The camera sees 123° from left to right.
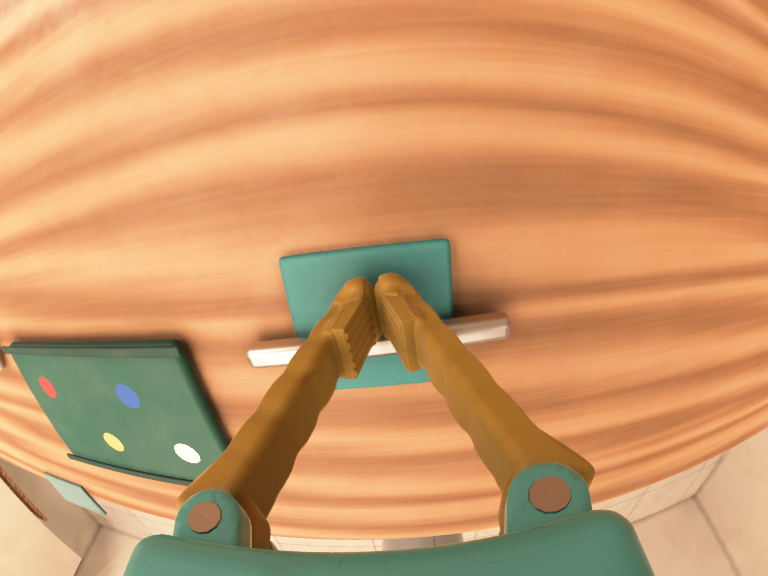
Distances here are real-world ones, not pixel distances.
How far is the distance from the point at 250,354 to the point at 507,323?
0.142 meters

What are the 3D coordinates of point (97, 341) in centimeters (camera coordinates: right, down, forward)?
(-21.4, 4.0, 20.6)

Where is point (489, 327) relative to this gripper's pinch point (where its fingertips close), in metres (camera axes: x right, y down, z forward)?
(0.058, 0.013, 0.005)

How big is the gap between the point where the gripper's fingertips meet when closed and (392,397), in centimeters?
8.0

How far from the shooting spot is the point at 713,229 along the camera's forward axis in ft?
0.571

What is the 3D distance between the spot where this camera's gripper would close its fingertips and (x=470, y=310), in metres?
0.057

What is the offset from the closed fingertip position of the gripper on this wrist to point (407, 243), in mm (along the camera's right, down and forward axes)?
(15, -30, 2)

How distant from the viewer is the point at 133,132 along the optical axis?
154 mm

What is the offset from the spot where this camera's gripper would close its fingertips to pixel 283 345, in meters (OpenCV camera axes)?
(-0.052, 0.024, 0.014)

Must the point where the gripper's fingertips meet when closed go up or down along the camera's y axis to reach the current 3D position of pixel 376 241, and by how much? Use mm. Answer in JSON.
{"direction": "up", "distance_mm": 32}

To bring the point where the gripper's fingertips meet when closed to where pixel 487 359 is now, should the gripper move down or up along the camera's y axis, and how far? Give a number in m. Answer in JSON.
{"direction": "down", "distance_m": 0.037}

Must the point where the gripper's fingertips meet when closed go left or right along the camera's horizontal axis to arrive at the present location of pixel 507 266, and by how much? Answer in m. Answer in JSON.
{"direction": "right", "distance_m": 0.070}

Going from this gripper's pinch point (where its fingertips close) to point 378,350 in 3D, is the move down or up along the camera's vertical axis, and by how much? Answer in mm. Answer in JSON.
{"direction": "down", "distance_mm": 25}

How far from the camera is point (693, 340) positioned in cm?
21.2

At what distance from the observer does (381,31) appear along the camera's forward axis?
0.455 feet

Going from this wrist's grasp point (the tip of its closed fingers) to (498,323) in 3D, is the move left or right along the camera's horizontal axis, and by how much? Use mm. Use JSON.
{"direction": "right", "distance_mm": 63}

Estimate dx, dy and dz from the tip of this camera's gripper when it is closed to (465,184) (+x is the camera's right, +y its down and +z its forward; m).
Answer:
(0.043, -0.059, -0.007)

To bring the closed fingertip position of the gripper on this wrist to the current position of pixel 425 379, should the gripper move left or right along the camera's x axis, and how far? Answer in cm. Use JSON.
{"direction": "right", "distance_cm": 2.8}
